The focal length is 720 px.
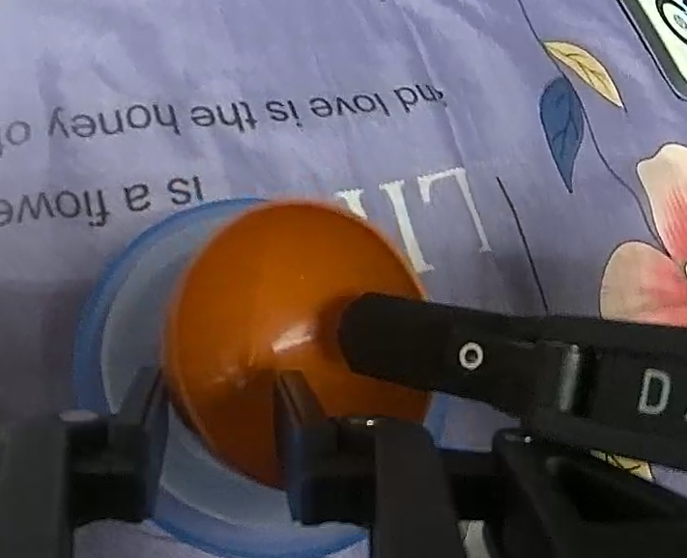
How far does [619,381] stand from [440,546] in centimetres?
4.0

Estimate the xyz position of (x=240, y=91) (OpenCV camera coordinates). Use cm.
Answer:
(-4.0, -7.5, 27.8)

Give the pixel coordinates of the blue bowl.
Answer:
(116, 309)

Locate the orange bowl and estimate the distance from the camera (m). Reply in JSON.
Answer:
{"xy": [290, 328], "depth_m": 0.162}

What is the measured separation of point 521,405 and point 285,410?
1.65 inches

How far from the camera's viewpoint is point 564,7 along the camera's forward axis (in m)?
0.377

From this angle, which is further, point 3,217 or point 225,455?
point 3,217

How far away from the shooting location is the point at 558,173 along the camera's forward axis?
319 millimetres

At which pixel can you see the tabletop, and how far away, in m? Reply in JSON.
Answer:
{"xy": [213, 0], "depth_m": 0.292}

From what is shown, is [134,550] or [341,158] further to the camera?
[341,158]

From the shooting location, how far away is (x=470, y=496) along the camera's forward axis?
10.2 cm

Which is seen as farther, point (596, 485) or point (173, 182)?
point (173, 182)

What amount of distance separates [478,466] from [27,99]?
216 mm

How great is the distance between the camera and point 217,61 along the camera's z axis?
0.917 feet

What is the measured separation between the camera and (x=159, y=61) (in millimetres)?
270

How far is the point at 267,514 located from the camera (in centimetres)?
17.0

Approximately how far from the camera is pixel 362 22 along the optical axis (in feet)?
1.040

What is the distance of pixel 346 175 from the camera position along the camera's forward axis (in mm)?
279

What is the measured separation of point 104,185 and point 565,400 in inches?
7.34

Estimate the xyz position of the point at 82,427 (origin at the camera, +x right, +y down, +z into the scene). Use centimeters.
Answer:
(-3.7, 2.2, 9.9)
